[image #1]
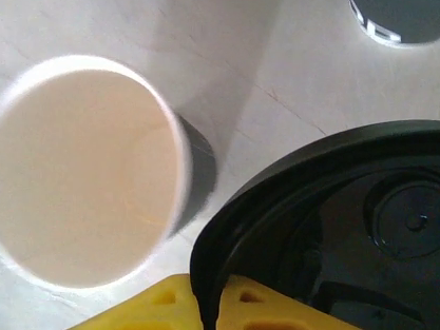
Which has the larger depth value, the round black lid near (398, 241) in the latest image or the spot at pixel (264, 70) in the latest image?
the spot at pixel (264, 70) in the latest image
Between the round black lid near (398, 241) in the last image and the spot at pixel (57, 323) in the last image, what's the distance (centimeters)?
24.7 cm
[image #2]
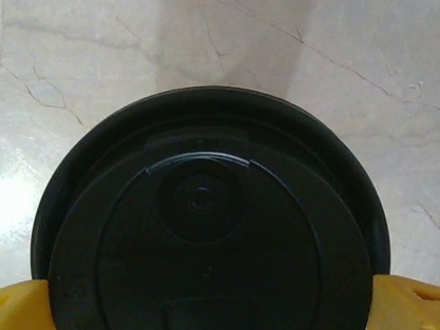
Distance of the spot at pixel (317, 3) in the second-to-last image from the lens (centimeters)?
24.2 cm
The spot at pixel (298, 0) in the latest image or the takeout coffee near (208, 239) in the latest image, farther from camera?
the spot at pixel (298, 0) in the latest image
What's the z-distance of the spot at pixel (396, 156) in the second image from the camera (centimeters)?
21.1 cm
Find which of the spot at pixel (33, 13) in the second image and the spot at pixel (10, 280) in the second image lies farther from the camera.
the spot at pixel (10, 280) in the second image
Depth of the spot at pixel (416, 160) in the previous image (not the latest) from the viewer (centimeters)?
7.7 cm
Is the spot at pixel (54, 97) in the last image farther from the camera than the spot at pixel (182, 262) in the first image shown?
no
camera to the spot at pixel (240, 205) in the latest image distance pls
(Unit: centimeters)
8.7 cm
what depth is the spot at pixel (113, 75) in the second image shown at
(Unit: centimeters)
19.8 cm
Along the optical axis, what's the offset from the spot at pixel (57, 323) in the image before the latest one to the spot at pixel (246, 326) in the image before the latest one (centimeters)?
-20.2 cm
